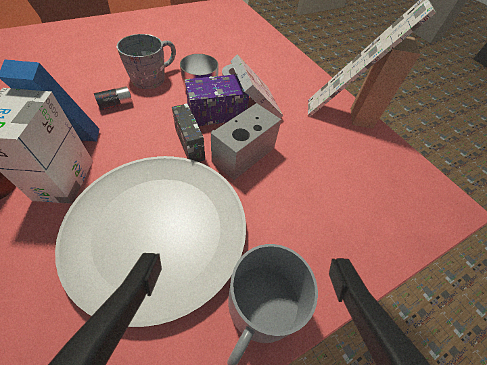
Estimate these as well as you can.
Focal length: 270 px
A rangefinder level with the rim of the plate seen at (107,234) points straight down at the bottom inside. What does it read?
About 1.5 cm.
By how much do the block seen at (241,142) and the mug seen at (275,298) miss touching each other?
About 14.8 cm.
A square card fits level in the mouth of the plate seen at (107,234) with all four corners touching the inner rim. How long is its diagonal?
About 24.1 cm.
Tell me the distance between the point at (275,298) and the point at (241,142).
About 22.2 cm.
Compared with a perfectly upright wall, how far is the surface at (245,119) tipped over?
About 90°.
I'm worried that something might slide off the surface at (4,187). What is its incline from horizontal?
About 90°.
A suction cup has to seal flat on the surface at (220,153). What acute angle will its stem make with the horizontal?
About 0°.
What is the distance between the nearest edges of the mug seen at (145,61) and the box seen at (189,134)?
About 13.2 cm.
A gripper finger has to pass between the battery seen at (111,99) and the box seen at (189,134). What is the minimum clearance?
About 11.1 cm.
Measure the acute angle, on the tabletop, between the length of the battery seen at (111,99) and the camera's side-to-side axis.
About 28°.
